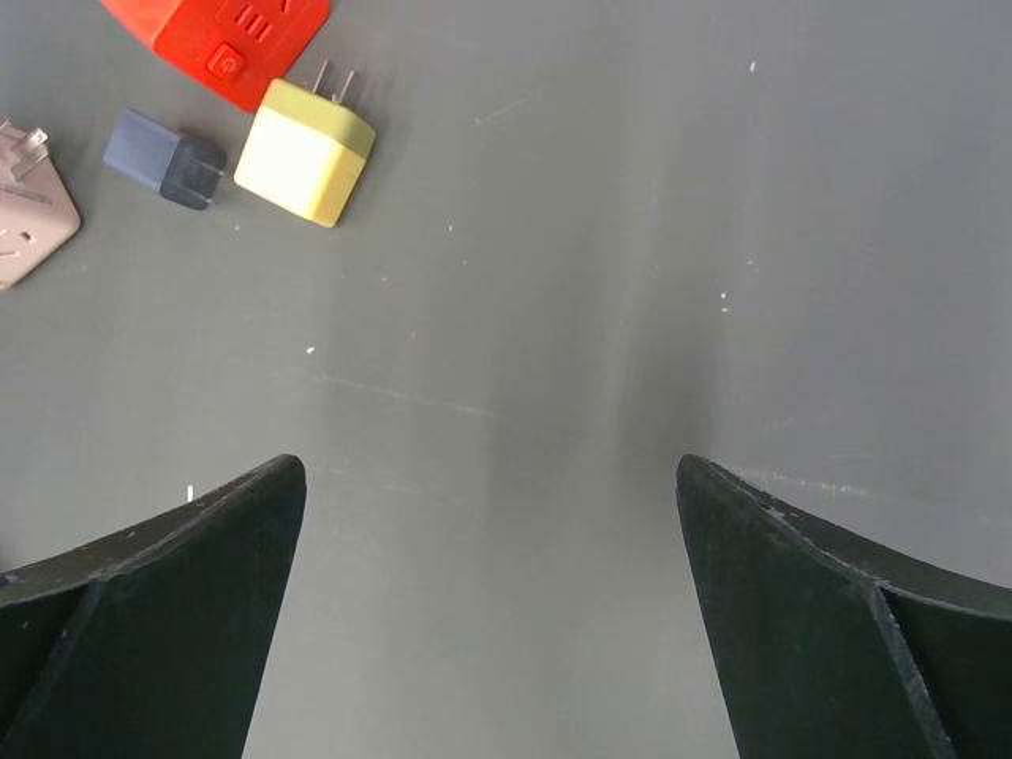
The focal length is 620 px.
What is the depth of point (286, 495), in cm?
13.5
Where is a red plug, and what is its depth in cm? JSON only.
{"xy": [237, 46], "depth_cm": 24.4}
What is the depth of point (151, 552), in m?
0.09
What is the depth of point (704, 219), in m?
0.23
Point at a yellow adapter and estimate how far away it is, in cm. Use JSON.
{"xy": [307, 149], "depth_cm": 24.0}
